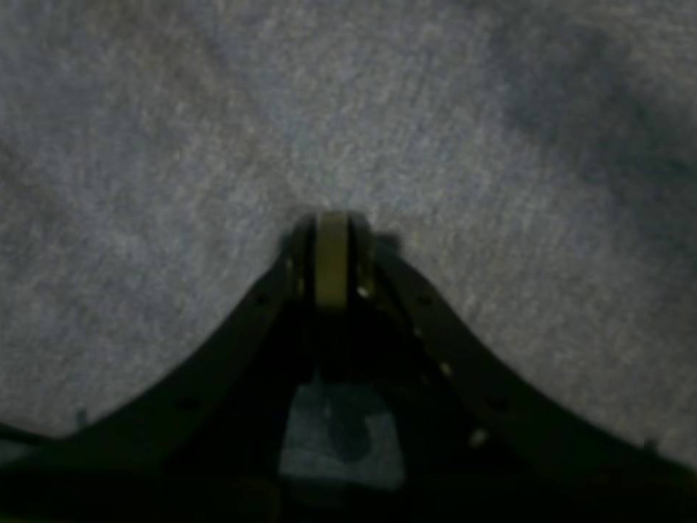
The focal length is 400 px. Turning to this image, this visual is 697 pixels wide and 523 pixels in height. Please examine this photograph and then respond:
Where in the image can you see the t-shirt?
(117, 110)

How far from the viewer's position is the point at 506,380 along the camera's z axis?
0.062 m

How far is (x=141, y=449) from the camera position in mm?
50

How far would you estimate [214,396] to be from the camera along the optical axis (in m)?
0.059

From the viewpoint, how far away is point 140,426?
5.4 centimetres

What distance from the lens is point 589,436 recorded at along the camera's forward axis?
0.051 metres

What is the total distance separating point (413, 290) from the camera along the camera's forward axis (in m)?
0.086

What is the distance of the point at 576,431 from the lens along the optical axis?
0.052 metres
